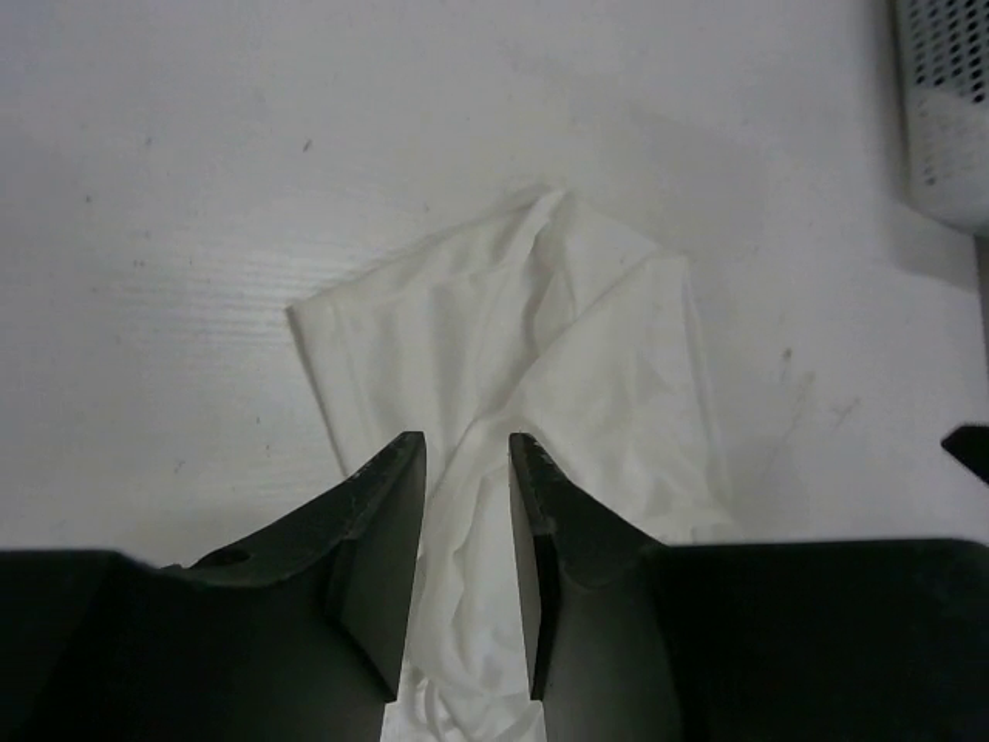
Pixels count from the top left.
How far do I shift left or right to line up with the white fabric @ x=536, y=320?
Right 3.1 cm

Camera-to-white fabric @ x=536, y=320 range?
29.0 cm

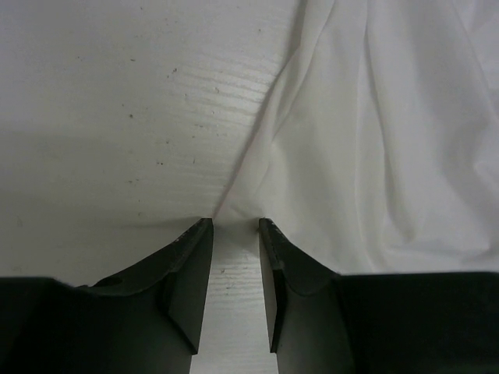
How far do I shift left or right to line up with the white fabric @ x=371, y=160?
Right 7.8 cm

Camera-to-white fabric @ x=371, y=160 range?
17.5 cm

